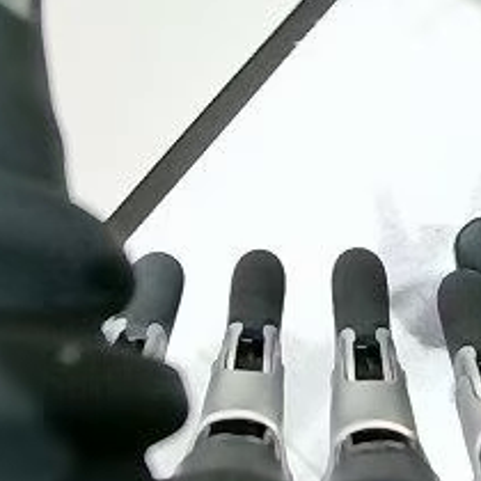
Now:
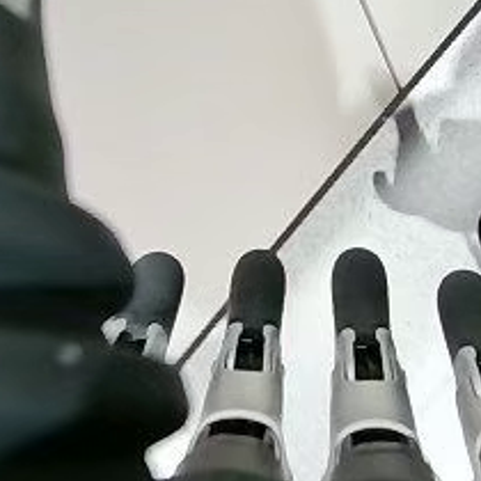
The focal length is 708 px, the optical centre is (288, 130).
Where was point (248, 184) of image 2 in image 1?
[161, 38]
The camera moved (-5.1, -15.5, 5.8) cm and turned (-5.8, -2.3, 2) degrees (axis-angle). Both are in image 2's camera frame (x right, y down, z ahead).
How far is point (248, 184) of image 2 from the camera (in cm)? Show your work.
Same point in image 1: (161, 38)
Lens distortion: small
With the camera's turn undone = (161, 38) rotated by (5.8, 2.3, -2) degrees = (184, -31)
Shift in y = -31 - 184 = -215 px
Pixels from centre = -31 - 130 = -161 px
Depth = (focal length × move down - pixels from centre × move ahead) / shift = (708 × (-15.5) - (-161) × 5.8) / (-215) = (-10974 - (-933.8)) / (-215) = -10040.2 / (-215) = 46.7 cm
